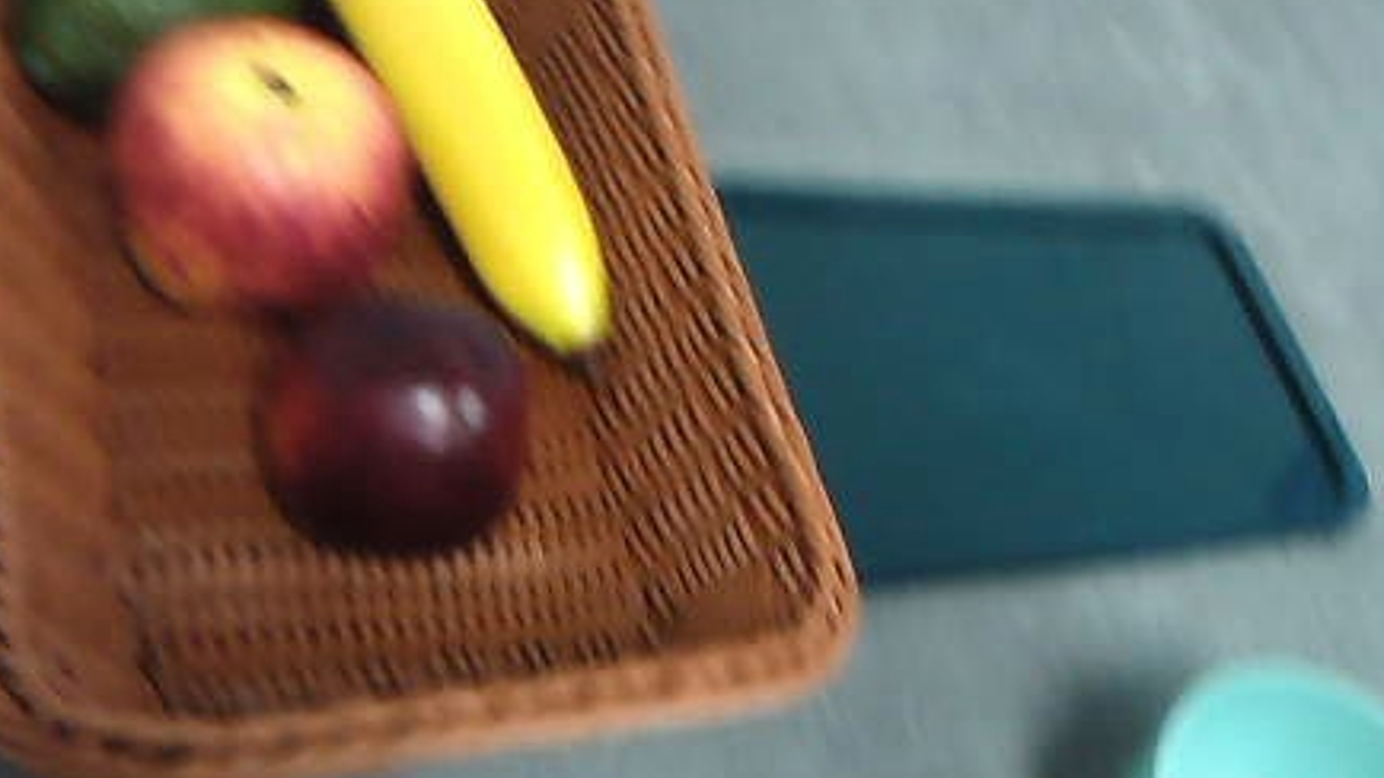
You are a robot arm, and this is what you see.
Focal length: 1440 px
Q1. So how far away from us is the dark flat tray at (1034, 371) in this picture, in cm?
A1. around 52.8 cm

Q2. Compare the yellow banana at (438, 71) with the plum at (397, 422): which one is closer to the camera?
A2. the plum

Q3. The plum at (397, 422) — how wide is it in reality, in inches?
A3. around 2.4 in

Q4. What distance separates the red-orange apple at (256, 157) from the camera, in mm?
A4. around 344 mm

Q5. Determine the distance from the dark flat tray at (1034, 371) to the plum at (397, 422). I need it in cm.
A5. around 26.1 cm

